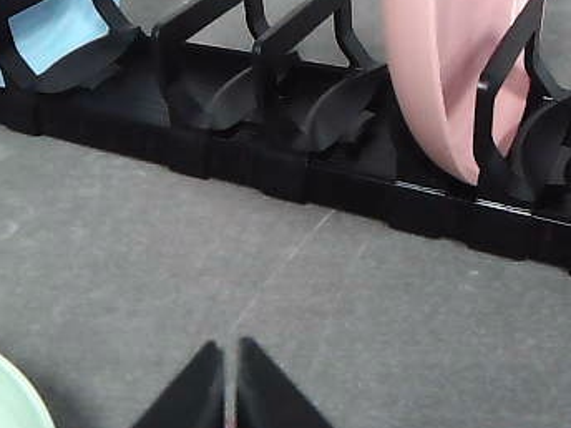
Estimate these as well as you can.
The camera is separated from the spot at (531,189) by 330 millimeters.
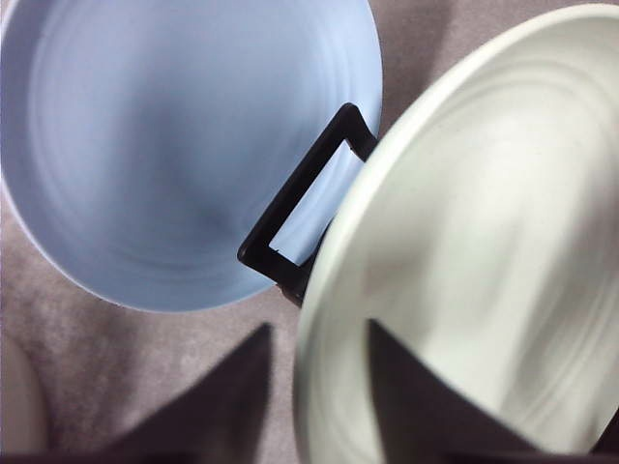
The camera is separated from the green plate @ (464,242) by 157 millimeters.
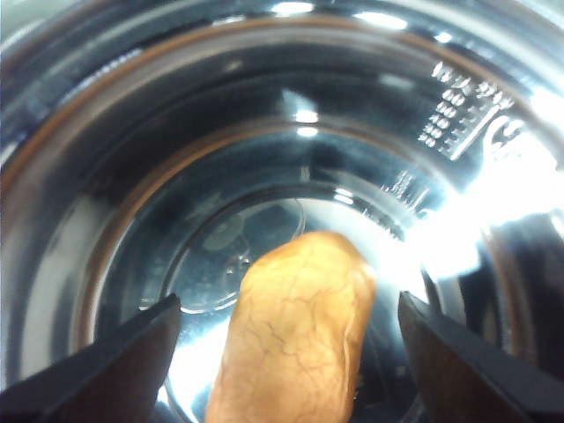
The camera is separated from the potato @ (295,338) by 122 millimeters.
